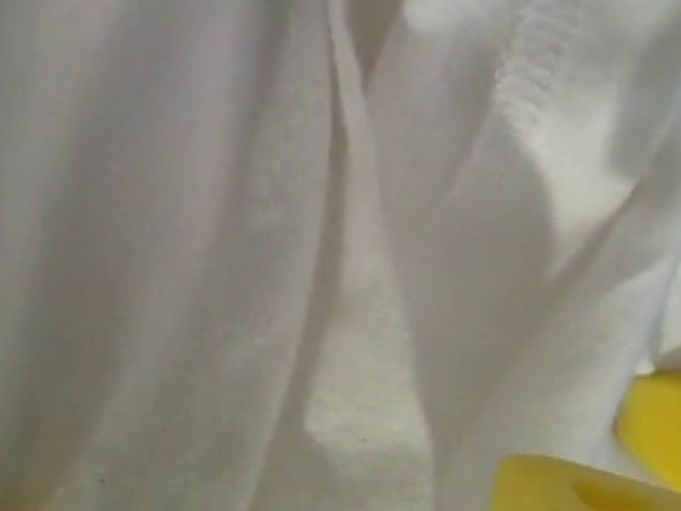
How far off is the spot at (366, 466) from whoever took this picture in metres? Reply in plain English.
Approximately 0.116 m.

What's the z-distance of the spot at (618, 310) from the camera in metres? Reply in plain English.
0.144 m from the camera.

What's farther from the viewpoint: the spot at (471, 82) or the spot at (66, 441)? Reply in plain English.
The farther one is the spot at (471, 82).

